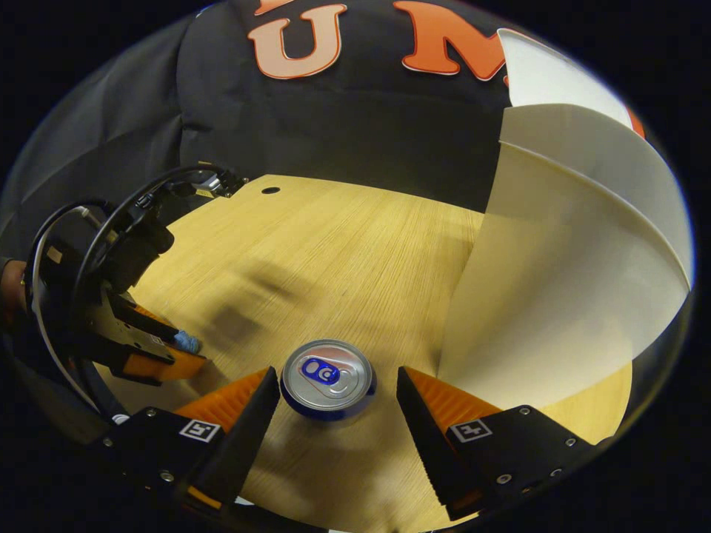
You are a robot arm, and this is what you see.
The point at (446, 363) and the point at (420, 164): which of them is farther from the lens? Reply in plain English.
the point at (420, 164)
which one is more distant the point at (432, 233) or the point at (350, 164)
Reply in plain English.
I think the point at (350, 164).
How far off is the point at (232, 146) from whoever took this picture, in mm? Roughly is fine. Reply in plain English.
The depth is 584mm.
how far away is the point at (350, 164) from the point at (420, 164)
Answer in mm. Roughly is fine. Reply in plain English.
~194mm
